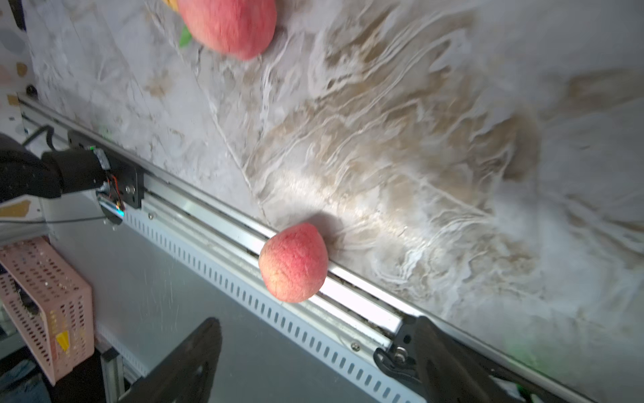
Measured from the fingertips, the metal rail at [359, 304] is 6.6 in away.
Projected onto the approach axis, the distance from the fingertips to the lone peach at [294, 263] comes to 3.6 in.
Relative to my fingers, the lone peach at [294, 263] is on my left.
